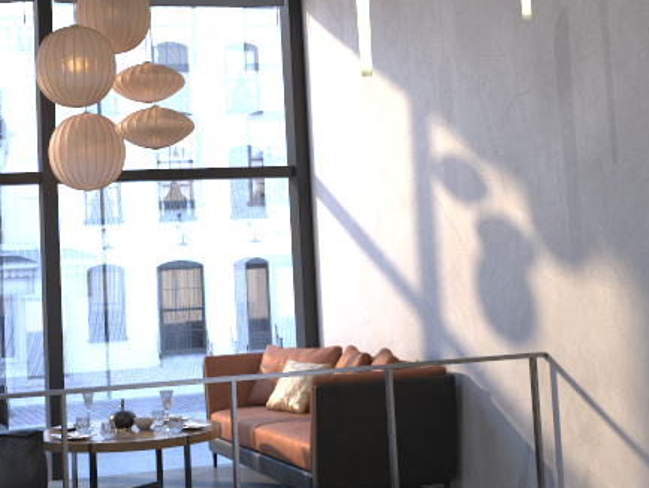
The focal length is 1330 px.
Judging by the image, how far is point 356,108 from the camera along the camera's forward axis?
28.4 feet

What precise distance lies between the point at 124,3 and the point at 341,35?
165 centimetres

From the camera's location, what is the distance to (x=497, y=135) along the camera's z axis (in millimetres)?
6915

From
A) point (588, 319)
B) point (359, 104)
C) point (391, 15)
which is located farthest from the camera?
point (359, 104)

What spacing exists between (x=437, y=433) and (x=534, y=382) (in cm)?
99

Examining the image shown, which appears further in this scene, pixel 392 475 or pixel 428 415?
pixel 428 415

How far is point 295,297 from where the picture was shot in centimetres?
963

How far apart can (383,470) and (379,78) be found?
2.46 meters

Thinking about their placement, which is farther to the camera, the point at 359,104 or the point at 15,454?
the point at 359,104

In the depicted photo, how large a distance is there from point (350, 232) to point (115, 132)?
179 cm

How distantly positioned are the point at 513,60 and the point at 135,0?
247 cm

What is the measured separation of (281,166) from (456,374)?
8.49 feet

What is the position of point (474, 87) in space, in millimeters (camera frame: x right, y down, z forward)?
(806, -840, 7116)

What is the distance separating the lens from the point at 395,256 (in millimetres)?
8199

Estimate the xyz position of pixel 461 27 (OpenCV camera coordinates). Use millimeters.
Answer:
(749, -1182, 7221)

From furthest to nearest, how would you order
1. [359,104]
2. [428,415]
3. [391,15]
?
[359,104] > [391,15] > [428,415]

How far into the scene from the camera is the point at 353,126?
8.72m

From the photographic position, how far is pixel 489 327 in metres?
7.11

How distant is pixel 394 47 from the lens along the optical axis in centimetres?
806

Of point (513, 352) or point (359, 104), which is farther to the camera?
point (359, 104)

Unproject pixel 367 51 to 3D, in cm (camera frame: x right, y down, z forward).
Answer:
(14, -65, 445)

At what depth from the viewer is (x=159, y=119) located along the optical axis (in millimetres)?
7597

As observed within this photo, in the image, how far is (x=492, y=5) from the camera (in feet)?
22.6
